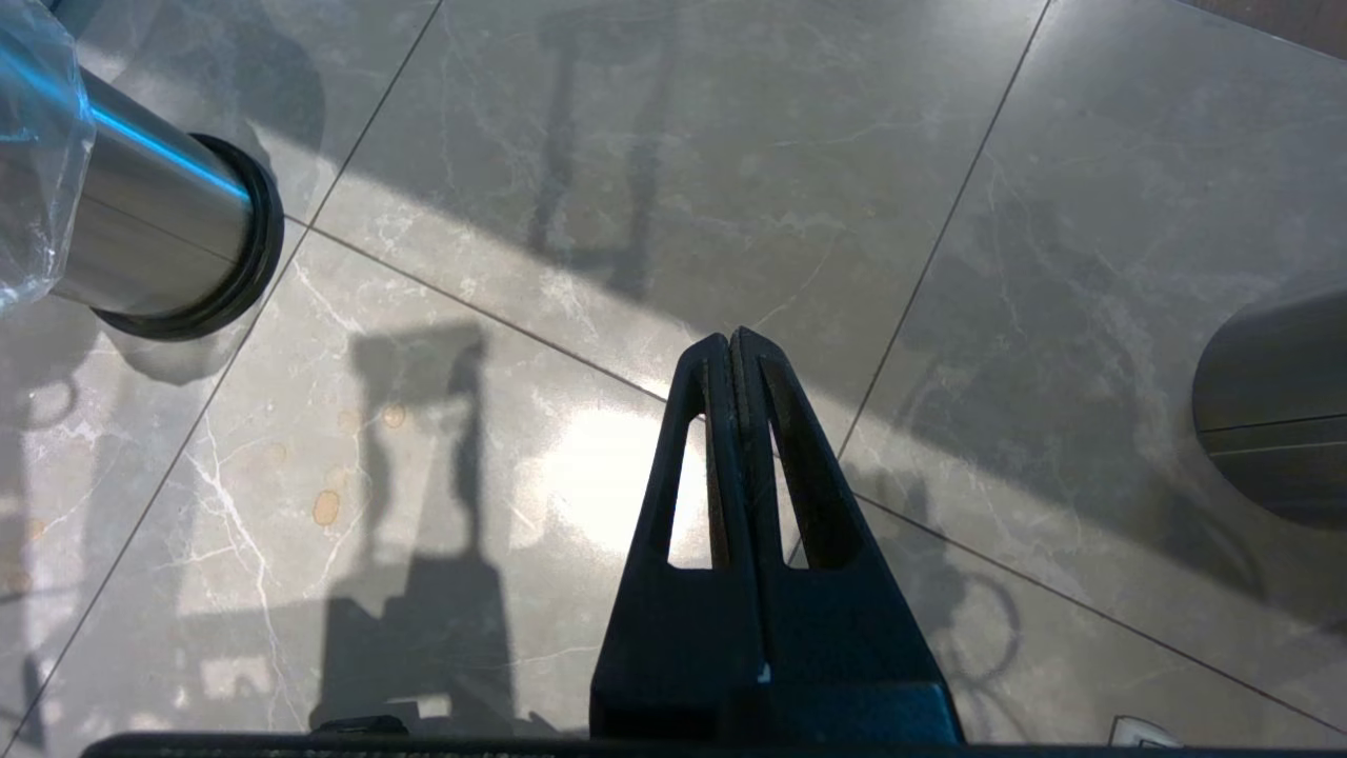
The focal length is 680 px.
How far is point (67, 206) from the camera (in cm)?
49.0
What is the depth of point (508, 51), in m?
0.713
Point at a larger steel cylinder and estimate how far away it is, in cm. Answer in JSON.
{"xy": [1280, 401], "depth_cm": 53.0}
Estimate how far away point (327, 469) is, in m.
0.664
